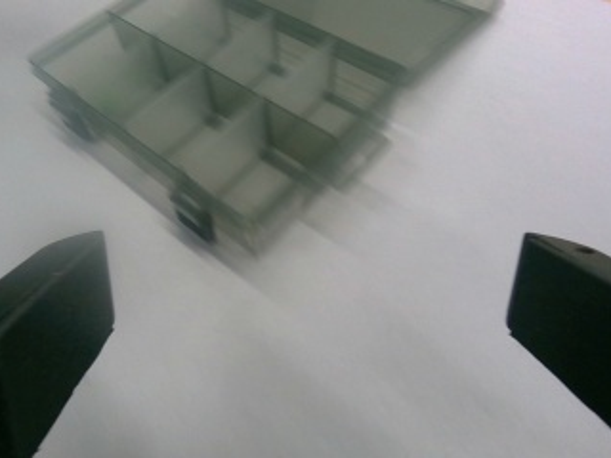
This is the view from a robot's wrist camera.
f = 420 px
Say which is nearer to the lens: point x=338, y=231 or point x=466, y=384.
point x=466, y=384
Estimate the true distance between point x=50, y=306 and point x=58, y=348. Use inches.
0.3 inches
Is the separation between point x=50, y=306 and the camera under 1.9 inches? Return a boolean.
false
